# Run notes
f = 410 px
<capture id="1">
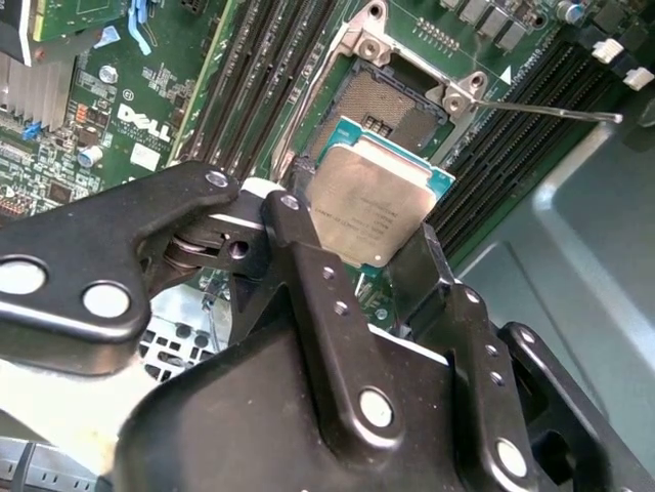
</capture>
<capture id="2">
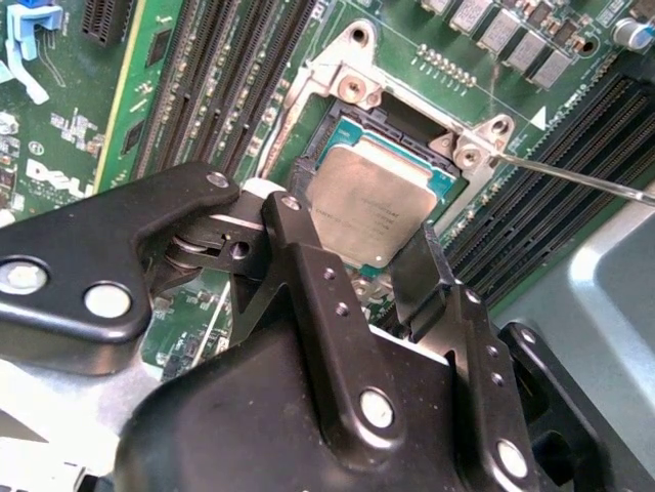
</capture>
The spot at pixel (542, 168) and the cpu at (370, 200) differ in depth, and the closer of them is the spot at pixel (542, 168).
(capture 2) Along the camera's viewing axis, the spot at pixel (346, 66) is 12.3 cm out.
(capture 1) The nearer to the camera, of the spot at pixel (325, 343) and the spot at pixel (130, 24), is the spot at pixel (325, 343).
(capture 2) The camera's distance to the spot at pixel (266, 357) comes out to 6.7 cm.
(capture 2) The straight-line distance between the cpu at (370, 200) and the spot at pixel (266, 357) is 8.5 cm.
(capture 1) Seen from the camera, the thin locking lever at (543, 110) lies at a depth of 14.5 cm.
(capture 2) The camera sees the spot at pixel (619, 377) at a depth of 13.3 cm.
